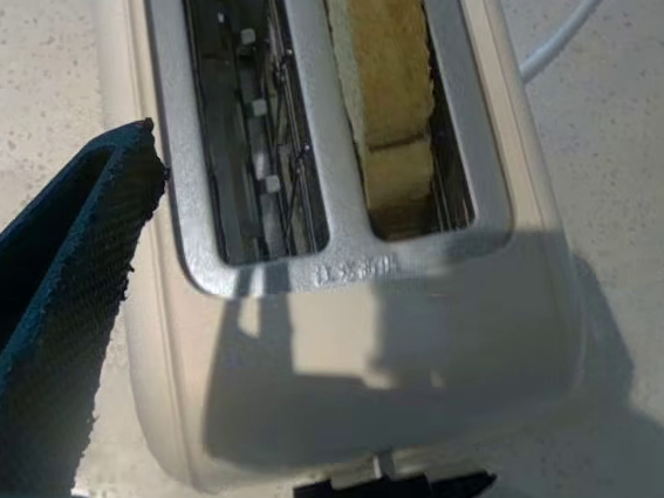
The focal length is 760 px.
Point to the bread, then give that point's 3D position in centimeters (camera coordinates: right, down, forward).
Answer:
[369, 2], at (0.8, -5.2, 15.6)

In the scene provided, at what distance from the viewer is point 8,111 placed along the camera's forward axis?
0.370m

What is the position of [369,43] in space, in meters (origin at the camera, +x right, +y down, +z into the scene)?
(0.008, -0.044, 0.158)

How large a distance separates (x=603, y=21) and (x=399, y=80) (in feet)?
1.045

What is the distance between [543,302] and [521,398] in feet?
0.087

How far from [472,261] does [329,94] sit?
2.53 inches

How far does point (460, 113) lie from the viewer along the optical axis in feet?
0.711

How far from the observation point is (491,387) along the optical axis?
0.202 metres

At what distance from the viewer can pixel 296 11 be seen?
0.225 meters

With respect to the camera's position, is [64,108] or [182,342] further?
[64,108]

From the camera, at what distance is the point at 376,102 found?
0.541 feet

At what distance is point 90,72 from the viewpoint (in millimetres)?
379

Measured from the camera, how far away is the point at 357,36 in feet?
0.516

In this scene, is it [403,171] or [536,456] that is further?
[536,456]

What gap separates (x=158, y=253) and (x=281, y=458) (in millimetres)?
62

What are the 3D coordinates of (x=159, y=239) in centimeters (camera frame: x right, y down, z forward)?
(-4.5, -0.3, 20.0)

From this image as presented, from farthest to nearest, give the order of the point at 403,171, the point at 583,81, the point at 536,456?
the point at 583,81 > the point at 536,456 > the point at 403,171

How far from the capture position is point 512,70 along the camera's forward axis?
225 mm
